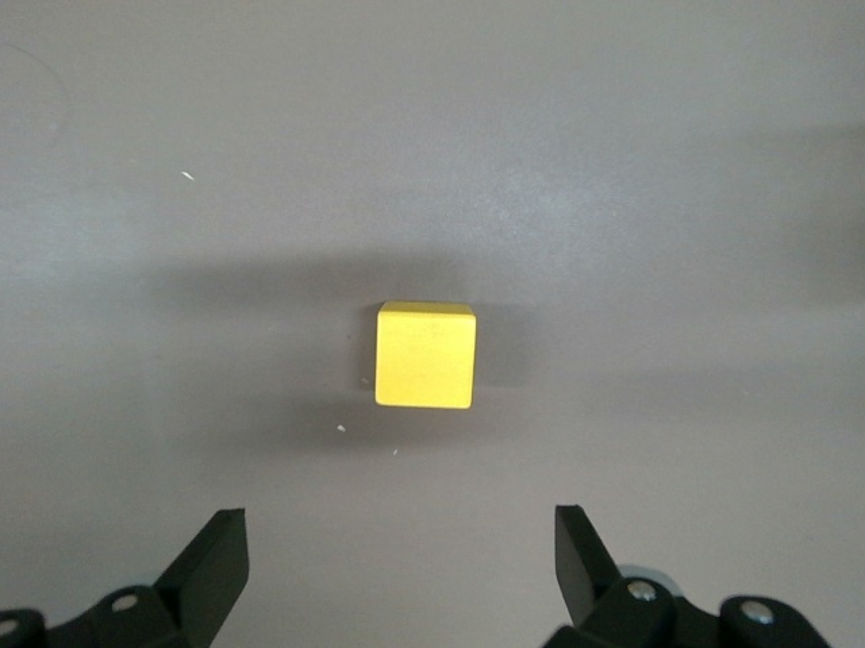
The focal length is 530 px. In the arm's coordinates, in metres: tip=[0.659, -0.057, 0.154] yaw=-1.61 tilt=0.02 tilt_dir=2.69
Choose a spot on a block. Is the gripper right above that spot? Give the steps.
Block: pixel (426, 355)
Spot straight below the gripper: (414, 414)
Gap right in the picture: about 0.007 m
Gap up in the picture: about 0.031 m
Picture right, in the arm's axes = (cos(yaw), sin(yaw)) = (cos(-1.61), sin(-1.61)) = (-0.039, -0.999)
Picture up, in the arm's axes = (-sin(yaw), cos(yaw)) = (0.999, -0.039)
Move = gap right * picture right + gap up * picture up = 0.007 * (-0.039, -0.999) + 0.031 * (0.999, -0.039) = (0.031, -0.008) m
Goal = tip + move = (0.659, -0.057) + (0.031, -0.008) = (0.690, -0.065) m
Distance to move = sqrt(0.031^2 + (-0.008)^2) = 0.032 m
Lined up (within 0.02 m)? 0.032 >= 0.02, so no
